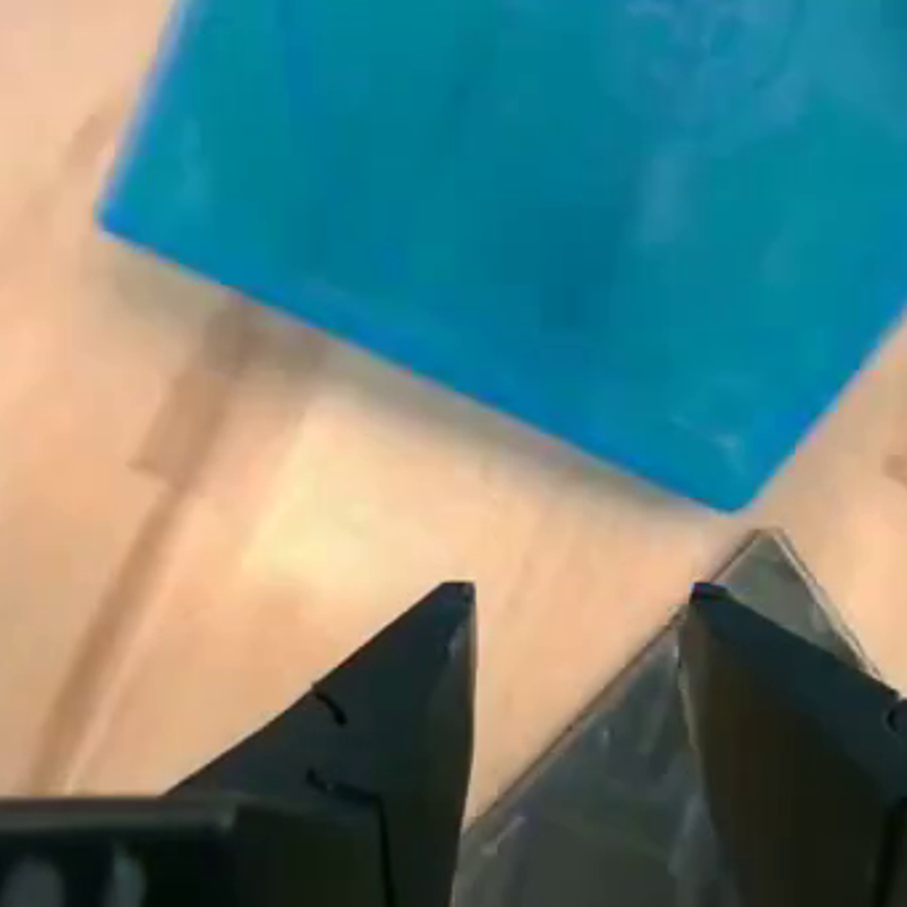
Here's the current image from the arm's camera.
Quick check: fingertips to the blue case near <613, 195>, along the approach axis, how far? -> 2.6 in more.
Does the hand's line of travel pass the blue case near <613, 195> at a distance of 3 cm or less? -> no
